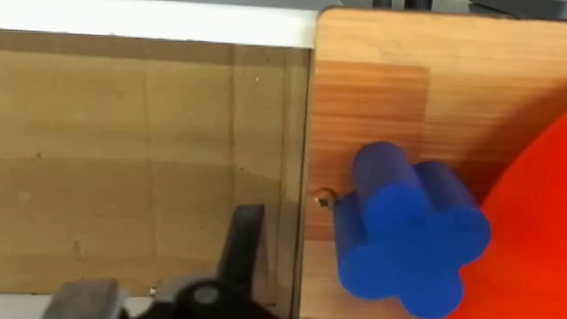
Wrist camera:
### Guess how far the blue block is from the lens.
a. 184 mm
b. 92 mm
a.

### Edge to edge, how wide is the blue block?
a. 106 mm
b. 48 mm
b.

